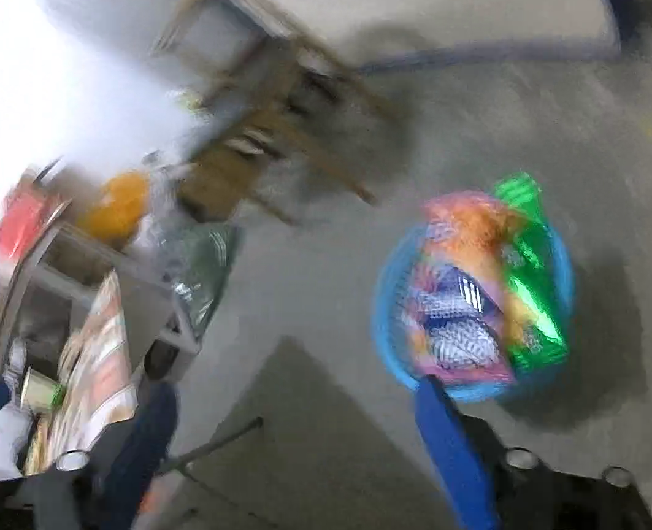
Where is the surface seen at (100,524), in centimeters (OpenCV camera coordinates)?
(-4.1, 4.8, 4.9)

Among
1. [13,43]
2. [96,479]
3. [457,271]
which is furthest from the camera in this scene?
[13,43]

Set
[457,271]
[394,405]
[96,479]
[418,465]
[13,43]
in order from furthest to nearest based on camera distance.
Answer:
1. [13,43]
2. [394,405]
3. [418,465]
4. [457,271]
5. [96,479]

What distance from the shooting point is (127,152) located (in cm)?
208.9

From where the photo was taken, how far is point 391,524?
0.519 metres

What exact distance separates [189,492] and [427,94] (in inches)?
55.58

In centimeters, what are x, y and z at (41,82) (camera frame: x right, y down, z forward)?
(-171.0, -117.5, 163.4)

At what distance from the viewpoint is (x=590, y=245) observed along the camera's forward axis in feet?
1.661

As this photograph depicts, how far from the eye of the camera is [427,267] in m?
0.407

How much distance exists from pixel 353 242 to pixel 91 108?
199.4cm

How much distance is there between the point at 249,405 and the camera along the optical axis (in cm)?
95.3

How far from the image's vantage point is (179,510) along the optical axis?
93.8cm

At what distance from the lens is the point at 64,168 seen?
6.285ft

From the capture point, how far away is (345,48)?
1.345 meters

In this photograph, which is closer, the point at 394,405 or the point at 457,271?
the point at 457,271

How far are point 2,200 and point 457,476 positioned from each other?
106.00 inches

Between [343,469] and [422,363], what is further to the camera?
[343,469]

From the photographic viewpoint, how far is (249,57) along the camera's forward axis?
1.188 metres

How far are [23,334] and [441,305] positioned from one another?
2427 millimetres

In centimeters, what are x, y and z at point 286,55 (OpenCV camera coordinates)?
(-8.7, -52.1, 83.3)

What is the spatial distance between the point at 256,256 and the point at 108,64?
1.706m

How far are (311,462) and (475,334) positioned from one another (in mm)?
542

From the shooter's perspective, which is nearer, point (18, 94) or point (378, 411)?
point (378, 411)
